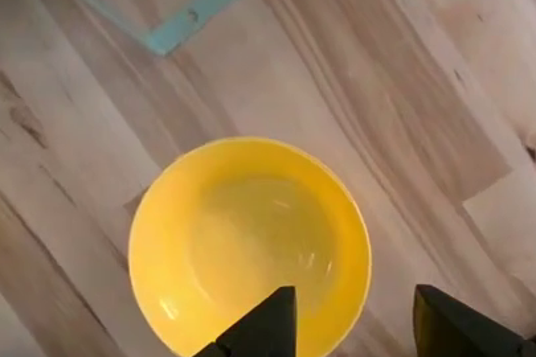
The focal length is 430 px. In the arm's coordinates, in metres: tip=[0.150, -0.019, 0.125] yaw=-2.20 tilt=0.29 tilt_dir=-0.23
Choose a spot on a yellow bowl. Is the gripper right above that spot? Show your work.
Yellow bowl: at (248, 228)
Spot straight below the gripper: (363, 249)
Gap right in the image ~ -0.067 m
Gap up in the image ~ 0.006 m
Image right, in the arm's axes = (cos(yaw), sin(yaw)) = (cos(-2.20), sin(-2.20)) = (-0.589, -0.808)
Image up, in the arm's axes = (-sin(yaw), cos(yaw)) = (0.808, -0.589)
Move = gap right * image right + gap up * image up = -0.067 * (-0.589, -0.808) + 0.006 * (0.808, -0.589) = (0.044, 0.051) m
Goal = tip + move = (0.150, -0.019) + (0.044, 0.051) = (0.194, 0.032) m
Length of the move = sqrt(0.044**2 + 0.051**2) = 0.067 m
Lined up (within 0.02 m)? 0.067 >= 0.02, so no
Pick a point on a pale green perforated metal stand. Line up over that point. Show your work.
Pale green perforated metal stand: at (166, 37)
Spot straight below the gripper: (363, 249)
Gap right in the image ~ -0.114 m
Gap up in the image ~ 0.115 m
Image right, in the arm's axes = (cos(yaw), sin(yaw)) = (cos(-2.20), sin(-2.20)) = (-0.589, -0.808)
Image up, in the arm's axes = (-sin(yaw), cos(yaw)) = (0.808, -0.589)
Move = gap right * image right + gap up * image up = -0.114 * (-0.589, -0.808) + 0.115 * (0.808, -0.589) = (0.160, 0.024) m
Goal = tip + move = (0.150, -0.019) + (0.160, 0.024) = (0.310, 0.005) m
Length of the move = sqrt(0.160**2 + 0.024**2) = 0.162 m
Already lined up (within 0.02 m)? 0.162 >= 0.02, so no
